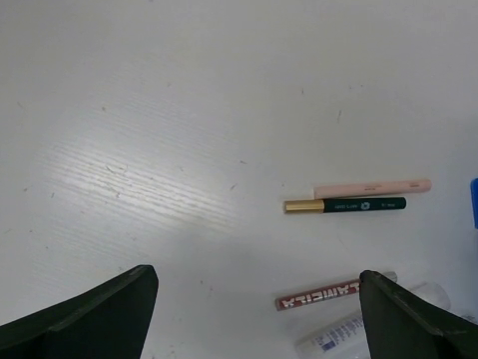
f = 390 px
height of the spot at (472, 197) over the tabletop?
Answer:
Its height is 0 mm.
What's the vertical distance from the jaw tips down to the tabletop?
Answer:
The drop is 241 mm.
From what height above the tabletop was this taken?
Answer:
It's 388 mm up.
